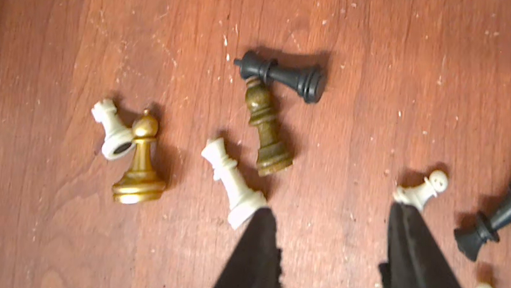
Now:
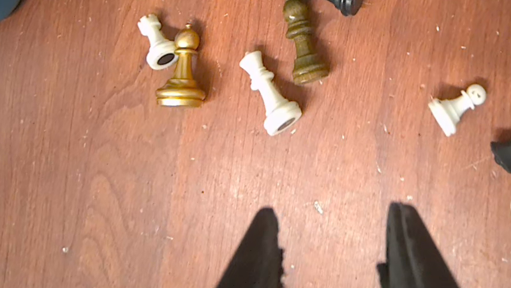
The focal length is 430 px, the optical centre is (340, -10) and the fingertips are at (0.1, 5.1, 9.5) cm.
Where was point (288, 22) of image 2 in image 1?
[251, 109]
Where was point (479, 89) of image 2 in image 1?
[441, 176]
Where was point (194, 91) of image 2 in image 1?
[153, 184]
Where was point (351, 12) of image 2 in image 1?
[314, 99]
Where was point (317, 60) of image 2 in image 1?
[281, 149]
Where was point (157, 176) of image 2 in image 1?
[115, 271]
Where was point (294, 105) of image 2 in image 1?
[259, 196]
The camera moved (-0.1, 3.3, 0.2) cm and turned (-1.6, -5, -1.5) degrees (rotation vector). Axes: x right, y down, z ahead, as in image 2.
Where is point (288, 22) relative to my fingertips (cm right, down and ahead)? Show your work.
In image 1: (251, 109)
Lens distortion: small, but non-square pixels can throw off triangulation
Depth ≈ 21.5 cm
Right of the camera = (x - centre x) * depth / focal length = (288 - 340) * 21.5 / 430 = -2.6 cm
Down from the camera = (y - centre y) * depth / focal length = (22 - (-10)) * 21.5 / 430 = 1.6 cm
From the fingertips = (right, down, depth) - fingertips = (-2.6, 1.6, 21.5) - (0.1, 5.1, 9.5) = (-2.7, -3.5, 12.0) cm
Between the fingers? no
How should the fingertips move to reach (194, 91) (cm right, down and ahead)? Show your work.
In image 1: (153, 184)
Lens distortion: small, but non-square pixels can throw off triangulation
Depth ≈ 22.2 cm
Right of the camera ≈ -7.5 cm
Down from the camera ≈ 4.9 cm
From the fingertips = (right, down, depth) - fingertips = (-7.5, 4.9, 22.2) - (0.1, 5.1, 9.5) = (-7.6, -0.2, 12.7) cm
Between the fingers? no
